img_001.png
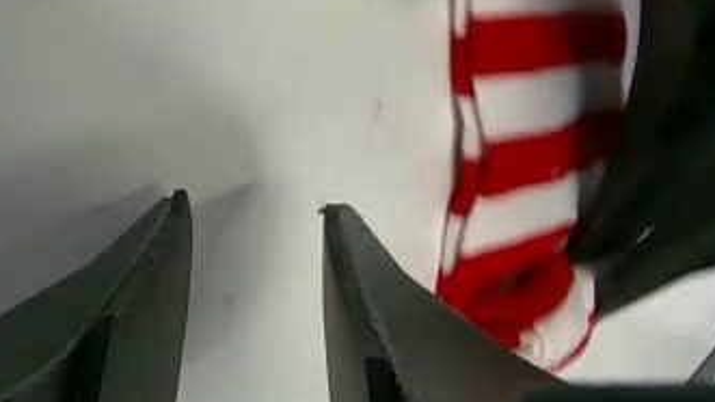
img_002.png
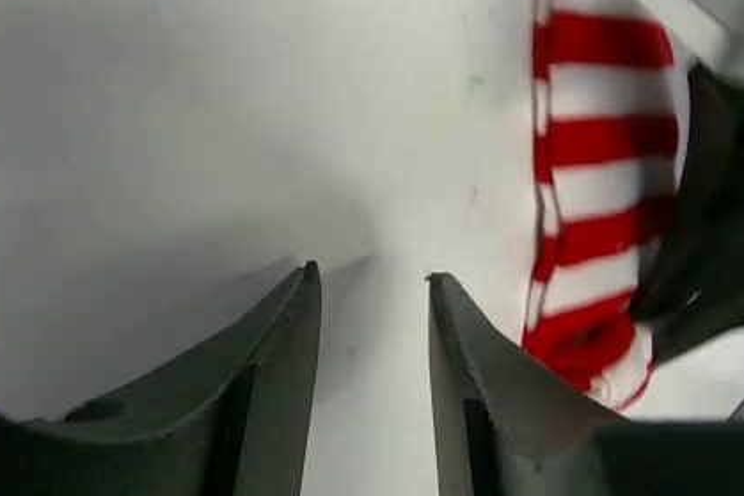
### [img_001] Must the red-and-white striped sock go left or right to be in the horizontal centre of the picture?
left

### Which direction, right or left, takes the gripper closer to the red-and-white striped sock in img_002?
right

